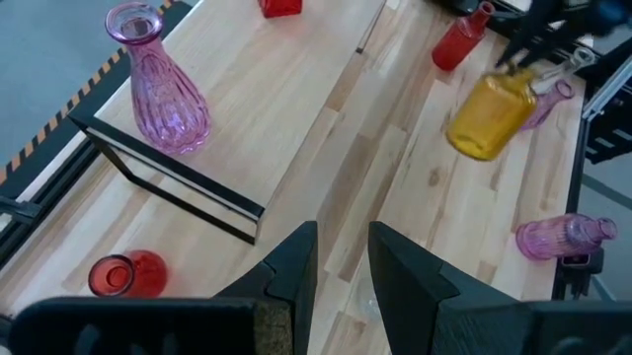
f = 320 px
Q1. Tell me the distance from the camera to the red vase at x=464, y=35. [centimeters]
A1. Roughly 56.3 centimeters

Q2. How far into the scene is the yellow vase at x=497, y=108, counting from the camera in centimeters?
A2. Roughly 30.6 centimeters

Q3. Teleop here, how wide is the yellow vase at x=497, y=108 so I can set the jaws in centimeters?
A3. Roughly 6.0 centimeters

